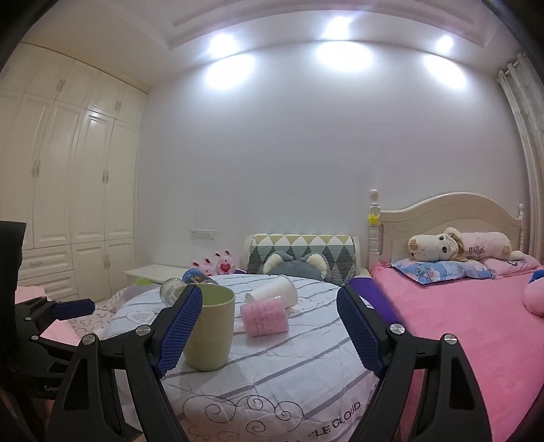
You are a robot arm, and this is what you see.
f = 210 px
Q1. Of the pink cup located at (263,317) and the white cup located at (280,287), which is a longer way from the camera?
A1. the white cup

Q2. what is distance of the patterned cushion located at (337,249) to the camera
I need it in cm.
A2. 121.1 centimetres

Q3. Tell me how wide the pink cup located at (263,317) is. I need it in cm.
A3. 6.7 centimetres

